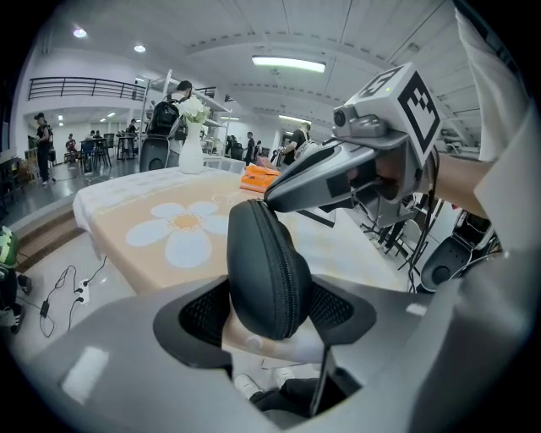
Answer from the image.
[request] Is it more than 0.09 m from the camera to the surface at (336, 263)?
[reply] Yes.
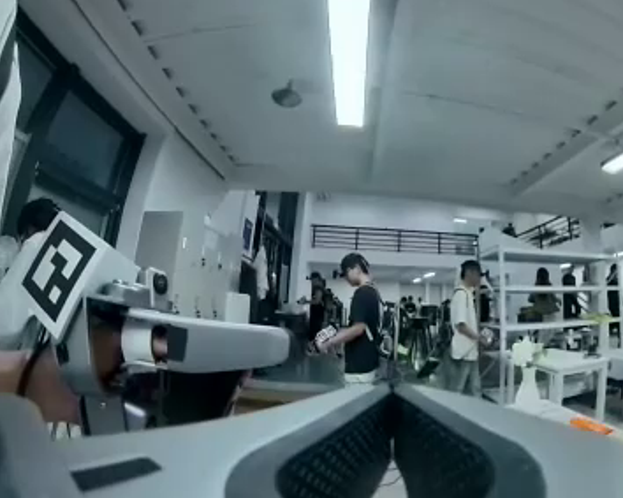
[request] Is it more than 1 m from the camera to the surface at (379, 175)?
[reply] Yes.
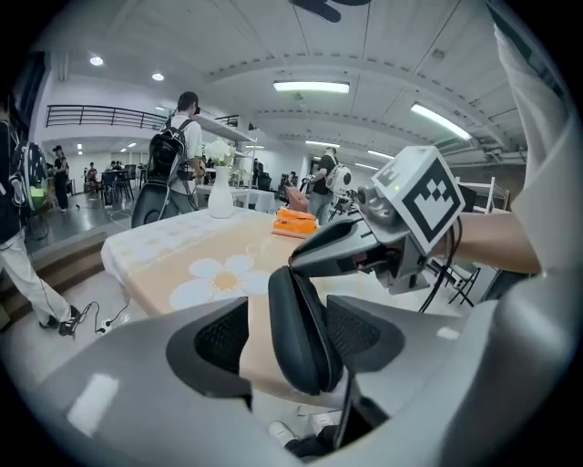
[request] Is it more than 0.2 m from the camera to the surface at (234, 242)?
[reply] Yes.
